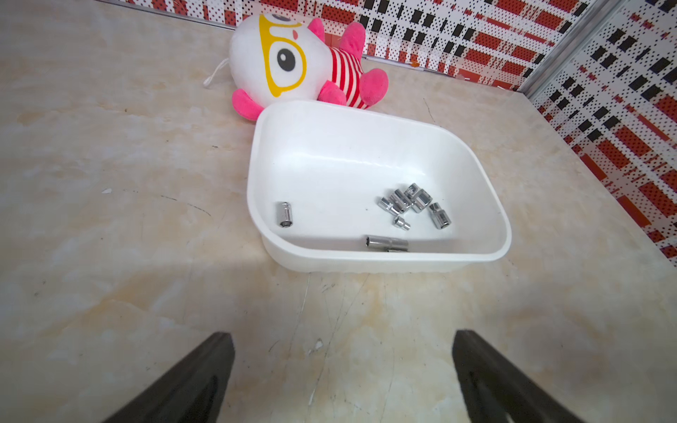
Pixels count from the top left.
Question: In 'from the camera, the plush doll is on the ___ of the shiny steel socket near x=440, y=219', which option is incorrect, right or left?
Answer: right

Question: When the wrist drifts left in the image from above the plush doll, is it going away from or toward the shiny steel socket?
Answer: away from

